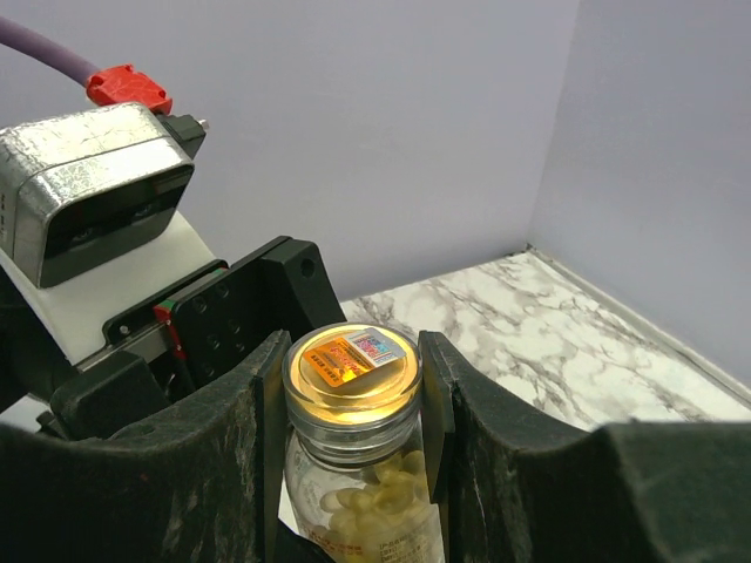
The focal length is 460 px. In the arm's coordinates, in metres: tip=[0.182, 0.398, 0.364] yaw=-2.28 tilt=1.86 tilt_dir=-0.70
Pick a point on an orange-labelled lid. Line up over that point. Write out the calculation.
Orange-labelled lid: at (352, 366)
Spot straight below the gripper: (356, 340)
Error right in the picture ≈ -0.001 m
Error up in the picture ≈ -0.019 m
Picture right, in the arm's axes = (cos(yaw), sin(yaw)) = (cos(-2.28), sin(-2.28)) = (-0.651, -0.759)
Picture up, in the arm's axes = (-sin(yaw), cos(yaw)) = (0.759, -0.651)
Move = error right * picture right + error up * picture up = -0.001 * (-0.651, -0.759) + (-0.019) * (0.759, -0.651) = (-0.014, 0.013) m
New position = tip + move = (0.182, 0.398) + (-0.014, 0.013) = (0.168, 0.411) m
Distance to move = sqrt((-0.014)^2 + 0.013^2) = 0.019 m
Already lined up (within 0.02 m)? 0.019 < 0.02, so yes
